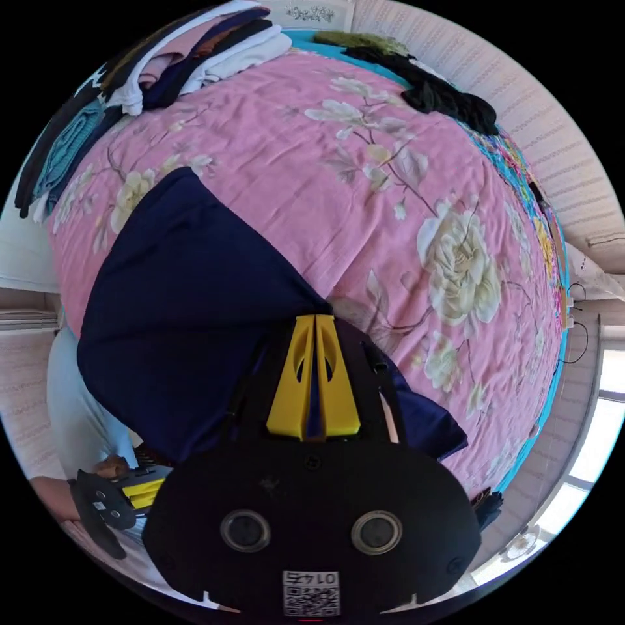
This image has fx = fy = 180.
In the depth comparison of the deep blue short-sleeve shirt @ [182, 293] and the pink flowered quilt @ [364, 162], the closer one is the deep blue short-sleeve shirt.
In the depth comparison of the spot at [368, 401] and the spot at [452, 227], the closer one is the spot at [368, 401].
In the depth comparison of the spot at [273, 161] and the spot at [433, 260], the closer one is the spot at [273, 161].
The z-distance from the camera to the spot at [347, 220] is 17.4cm.
A string stretched from the pink flowered quilt @ [364, 162] to the deep blue short-sleeve shirt @ [182, 293] would measure 25.8cm.
Looking through the camera, the spot at [378, 215] is about 18.1cm away.
The spot at [356, 173] sits 17.7cm from the camera.
